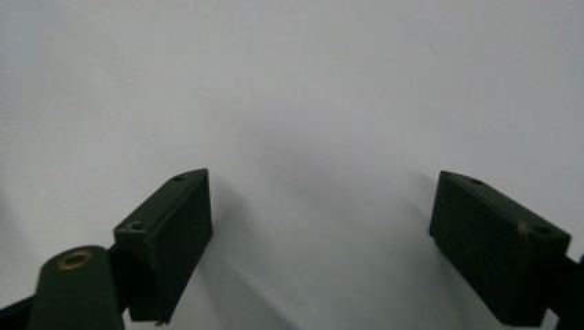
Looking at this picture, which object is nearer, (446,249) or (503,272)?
(503,272)

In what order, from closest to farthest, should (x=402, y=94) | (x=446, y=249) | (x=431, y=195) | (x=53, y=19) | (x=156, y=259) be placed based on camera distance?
(x=156, y=259), (x=446, y=249), (x=431, y=195), (x=402, y=94), (x=53, y=19)

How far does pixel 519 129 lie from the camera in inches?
4.89

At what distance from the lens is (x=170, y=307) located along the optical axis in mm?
67

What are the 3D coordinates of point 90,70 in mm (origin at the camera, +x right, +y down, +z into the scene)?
(-94, -44, 139)

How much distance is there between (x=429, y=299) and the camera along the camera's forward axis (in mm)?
95

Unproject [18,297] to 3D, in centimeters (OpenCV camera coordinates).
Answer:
(-8.2, 4.0, 8.9)

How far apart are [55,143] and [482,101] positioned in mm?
182

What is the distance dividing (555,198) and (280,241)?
0.337ft

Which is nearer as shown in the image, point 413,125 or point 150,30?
point 413,125

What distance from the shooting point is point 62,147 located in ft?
0.391

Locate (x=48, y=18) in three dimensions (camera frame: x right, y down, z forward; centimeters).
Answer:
(-12.8, -7.8, 15.8)

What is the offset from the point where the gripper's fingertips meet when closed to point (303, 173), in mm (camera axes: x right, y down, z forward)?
(-4, -3, 3)

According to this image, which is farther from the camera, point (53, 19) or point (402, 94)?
point (53, 19)

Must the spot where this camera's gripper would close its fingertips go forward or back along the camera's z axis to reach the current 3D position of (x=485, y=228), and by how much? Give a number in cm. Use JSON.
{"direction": "back", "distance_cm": 4.3}

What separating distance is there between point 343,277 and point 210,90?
9.6cm

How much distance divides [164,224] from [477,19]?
0.181 m

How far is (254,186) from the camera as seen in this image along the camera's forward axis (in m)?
0.113

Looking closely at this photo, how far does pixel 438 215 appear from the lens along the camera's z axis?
8.7 cm

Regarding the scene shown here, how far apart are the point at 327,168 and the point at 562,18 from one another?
0.156 meters

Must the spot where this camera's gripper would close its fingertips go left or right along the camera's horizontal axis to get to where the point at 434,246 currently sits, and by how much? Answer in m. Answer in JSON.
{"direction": "right", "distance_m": 0.040}

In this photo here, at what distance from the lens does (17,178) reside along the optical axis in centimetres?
11.3

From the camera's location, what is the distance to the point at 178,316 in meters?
0.093

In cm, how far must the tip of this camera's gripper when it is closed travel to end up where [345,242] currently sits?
2.4

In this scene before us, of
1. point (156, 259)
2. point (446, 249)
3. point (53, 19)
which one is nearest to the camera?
point (156, 259)

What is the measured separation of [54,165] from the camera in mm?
116

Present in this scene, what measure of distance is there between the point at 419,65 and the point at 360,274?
10.2 centimetres
